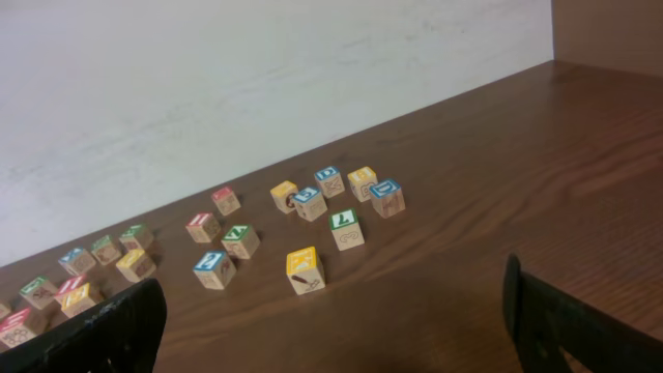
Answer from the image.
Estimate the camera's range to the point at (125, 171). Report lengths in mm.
582 millimetres
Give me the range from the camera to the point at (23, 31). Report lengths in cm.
47.2 centimetres
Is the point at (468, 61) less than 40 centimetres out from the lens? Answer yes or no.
no
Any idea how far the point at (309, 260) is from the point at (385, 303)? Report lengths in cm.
8.2 centimetres
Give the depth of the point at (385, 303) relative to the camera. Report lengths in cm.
29.7 centimetres
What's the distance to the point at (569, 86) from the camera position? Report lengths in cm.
53.9 centimetres
